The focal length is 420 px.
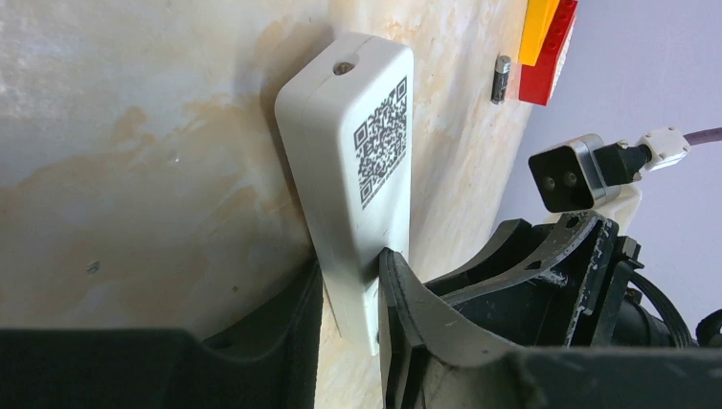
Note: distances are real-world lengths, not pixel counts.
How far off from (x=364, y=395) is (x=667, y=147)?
9.77 inches

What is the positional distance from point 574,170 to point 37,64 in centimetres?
25.8

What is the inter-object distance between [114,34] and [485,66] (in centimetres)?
27.2

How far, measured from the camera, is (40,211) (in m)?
0.06

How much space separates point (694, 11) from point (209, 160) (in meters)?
0.78

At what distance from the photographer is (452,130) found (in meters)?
0.27

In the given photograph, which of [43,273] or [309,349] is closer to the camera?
[43,273]

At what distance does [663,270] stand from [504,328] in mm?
652

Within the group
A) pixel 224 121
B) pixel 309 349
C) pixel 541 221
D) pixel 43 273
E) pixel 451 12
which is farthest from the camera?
pixel 541 221

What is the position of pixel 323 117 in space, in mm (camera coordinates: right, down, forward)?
(-8, -19, 90)

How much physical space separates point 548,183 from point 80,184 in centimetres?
26.4

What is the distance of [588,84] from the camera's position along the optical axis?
68.2 centimetres

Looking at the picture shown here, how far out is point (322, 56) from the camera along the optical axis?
0.10 metres

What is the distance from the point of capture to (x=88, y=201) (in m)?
0.07

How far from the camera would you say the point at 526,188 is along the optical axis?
0.75 m

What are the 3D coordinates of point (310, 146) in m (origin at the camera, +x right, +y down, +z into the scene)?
(-0.012, -0.014, 0.097)

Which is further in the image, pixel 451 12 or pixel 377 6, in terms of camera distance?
pixel 451 12

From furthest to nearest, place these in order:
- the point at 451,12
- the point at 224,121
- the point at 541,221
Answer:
the point at 541,221, the point at 451,12, the point at 224,121

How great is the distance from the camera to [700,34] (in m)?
0.61

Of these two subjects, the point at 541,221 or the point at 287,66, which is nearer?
the point at 287,66

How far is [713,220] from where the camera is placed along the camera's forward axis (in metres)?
0.65

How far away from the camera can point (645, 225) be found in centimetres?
68.6

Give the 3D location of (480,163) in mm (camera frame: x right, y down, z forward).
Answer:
(115, -40, 403)
